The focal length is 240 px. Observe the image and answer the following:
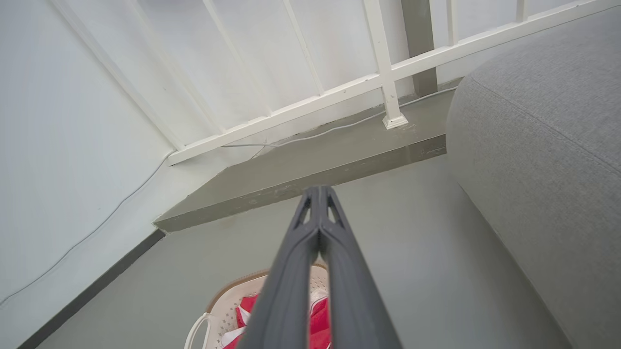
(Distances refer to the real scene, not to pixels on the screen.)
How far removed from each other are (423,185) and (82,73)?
3.478ft

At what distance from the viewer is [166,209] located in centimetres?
96.1

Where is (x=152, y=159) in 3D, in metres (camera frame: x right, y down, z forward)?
(-0.586, -0.056, 0.879)

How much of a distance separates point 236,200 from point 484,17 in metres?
0.956

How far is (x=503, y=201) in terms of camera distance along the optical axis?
1.045 feet

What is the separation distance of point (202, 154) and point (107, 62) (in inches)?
16.69

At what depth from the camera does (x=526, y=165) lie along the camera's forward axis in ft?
0.874

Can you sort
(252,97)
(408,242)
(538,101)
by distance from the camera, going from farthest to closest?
(252,97) > (408,242) > (538,101)

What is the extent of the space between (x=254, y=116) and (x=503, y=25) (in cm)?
88.5

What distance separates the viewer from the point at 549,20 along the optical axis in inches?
22.45

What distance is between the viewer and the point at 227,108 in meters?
1.012

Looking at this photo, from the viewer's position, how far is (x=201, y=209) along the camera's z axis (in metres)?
0.882

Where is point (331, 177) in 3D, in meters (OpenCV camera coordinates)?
(0.071, 0.012, 0.764)

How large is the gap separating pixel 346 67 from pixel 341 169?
0.430 m

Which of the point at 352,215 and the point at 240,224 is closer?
the point at 352,215

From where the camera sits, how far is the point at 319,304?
1.432 feet

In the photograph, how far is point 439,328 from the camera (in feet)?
1.282

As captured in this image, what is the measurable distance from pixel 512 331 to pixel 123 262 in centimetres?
117.8

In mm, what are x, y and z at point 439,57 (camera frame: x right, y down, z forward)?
(360, -324, 651)

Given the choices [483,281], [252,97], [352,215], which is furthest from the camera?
[252,97]

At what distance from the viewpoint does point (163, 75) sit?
83.4 cm

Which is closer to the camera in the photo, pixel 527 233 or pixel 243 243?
pixel 527 233

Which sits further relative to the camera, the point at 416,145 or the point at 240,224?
the point at 240,224
